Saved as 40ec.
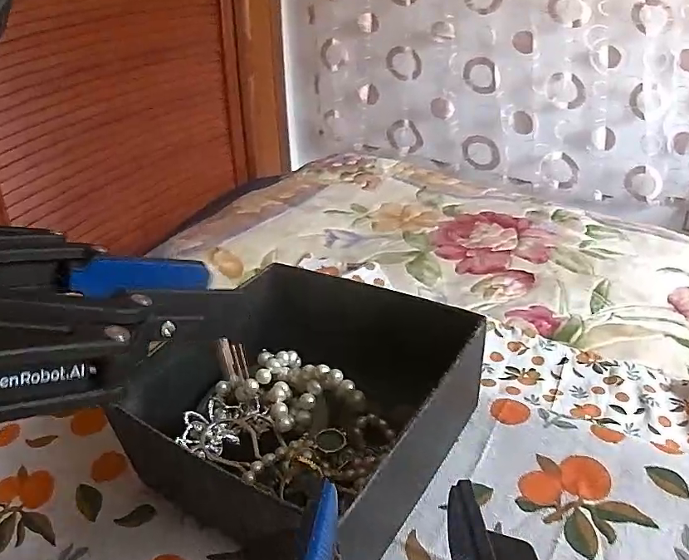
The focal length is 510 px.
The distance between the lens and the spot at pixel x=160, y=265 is 20.0 centimeters.
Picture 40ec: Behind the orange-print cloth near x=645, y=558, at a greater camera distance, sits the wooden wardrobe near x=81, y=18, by 66.5 centimeters.
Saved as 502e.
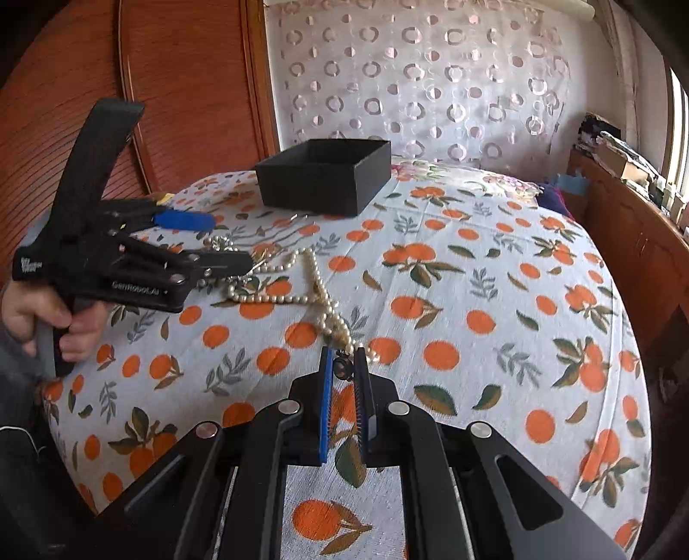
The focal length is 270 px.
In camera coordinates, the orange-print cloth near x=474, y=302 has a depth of 17.3 centimeters.
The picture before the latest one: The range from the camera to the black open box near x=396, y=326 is 24.8 centimeters.
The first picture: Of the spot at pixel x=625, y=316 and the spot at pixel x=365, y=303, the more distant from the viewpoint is the spot at pixel x=625, y=316.
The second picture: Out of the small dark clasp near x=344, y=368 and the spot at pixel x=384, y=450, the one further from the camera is the small dark clasp near x=344, y=368.
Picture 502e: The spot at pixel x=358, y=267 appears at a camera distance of 20.9 centimeters.
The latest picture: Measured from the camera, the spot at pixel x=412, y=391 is 13.2 centimeters away.
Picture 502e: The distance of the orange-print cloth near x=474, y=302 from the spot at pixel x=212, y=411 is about 18.5 centimeters.
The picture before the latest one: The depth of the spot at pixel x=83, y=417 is 27.2 centimeters.
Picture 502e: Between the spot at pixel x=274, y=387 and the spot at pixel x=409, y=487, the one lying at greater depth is the spot at pixel x=274, y=387.
